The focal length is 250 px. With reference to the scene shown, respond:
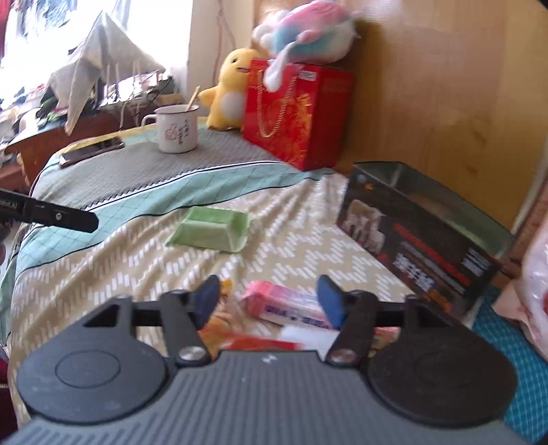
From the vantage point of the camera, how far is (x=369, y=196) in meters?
0.266

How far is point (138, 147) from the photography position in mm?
485

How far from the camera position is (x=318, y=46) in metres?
0.341

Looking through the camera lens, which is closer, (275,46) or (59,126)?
(275,46)

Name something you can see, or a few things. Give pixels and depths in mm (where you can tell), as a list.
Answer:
- black open box [421,236]: 214 mm
- red-orange packet [253,339]
- pink snack pack [288,305]: 181 mm

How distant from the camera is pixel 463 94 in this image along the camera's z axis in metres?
0.261

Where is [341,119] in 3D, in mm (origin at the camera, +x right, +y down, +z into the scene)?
(141, -196, 452)

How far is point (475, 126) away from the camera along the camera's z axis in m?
0.264

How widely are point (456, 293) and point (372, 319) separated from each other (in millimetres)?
177

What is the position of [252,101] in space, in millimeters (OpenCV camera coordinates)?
(-36, -263, 514)

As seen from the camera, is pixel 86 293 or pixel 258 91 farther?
pixel 258 91

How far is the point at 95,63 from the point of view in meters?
0.557

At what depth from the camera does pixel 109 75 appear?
0.636 meters

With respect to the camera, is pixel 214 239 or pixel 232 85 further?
pixel 232 85

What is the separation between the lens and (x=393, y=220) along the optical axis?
0.244 meters

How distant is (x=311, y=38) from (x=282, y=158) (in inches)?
9.46

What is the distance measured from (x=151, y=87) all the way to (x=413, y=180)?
89.8 cm

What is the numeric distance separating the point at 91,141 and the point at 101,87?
35.6cm
